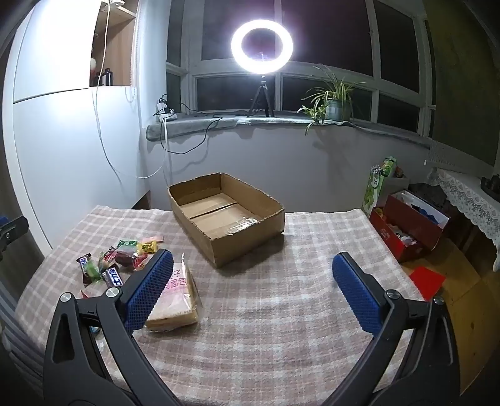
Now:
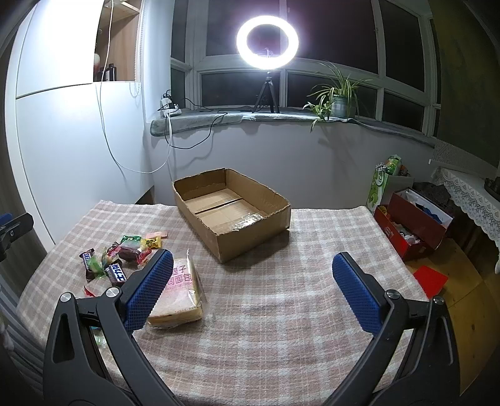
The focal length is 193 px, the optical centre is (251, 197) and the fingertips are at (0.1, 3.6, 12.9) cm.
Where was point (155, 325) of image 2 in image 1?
[151, 329]
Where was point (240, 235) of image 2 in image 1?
[234, 239]
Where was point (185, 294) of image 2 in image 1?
[180, 298]
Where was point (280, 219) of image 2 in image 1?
[274, 223]
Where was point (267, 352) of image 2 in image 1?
[262, 354]
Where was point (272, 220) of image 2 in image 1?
[267, 224]
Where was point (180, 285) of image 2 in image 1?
[175, 289]
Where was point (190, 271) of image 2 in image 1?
[185, 275]
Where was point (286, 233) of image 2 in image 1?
[280, 237]
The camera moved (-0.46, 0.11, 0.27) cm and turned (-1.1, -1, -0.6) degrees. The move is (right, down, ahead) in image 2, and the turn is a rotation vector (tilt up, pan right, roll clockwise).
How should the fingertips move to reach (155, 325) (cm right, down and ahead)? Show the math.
In image 1: (151, 329)
Lens distortion: too large to triangulate
Depth by eye: about 18.1 cm
Right of the camera: about -12.1 cm
Down from the camera: about 16.3 cm
Offset = (right, down, depth) - fingertips = (-12.1, 16.3, 18.1) - (0.1, 3.6, 12.9) = (-12.2, 12.7, 5.2) cm
Would the fingertips close on that exact spot? no
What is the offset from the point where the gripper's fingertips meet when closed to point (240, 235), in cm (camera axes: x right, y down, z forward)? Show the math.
In image 1: (234, 239)
Lens distortion: small
With the camera's turn undone = (234, 239) rotated by (1.1, 1, 0.6) degrees = (237, 235)
Shift in x = 237 - 240 = -3 px, too small to triangulate
Depth by eye: about 30.1 cm
Right of the camera = (x - centre x) * depth / focal length = (240 - 251) * 30.1 / 193 = -1.7 cm
Down from the camera = (y - centre y) * depth / focal length = (235 - 197) * 30.1 / 193 = 5.9 cm
Offset = (right, down, depth) - fingertips = (-1.7, 5.9, 30.1) - (0.1, 3.6, 12.9) = (-1.8, 2.3, 17.2) cm
Would the fingertips close on that exact spot? no
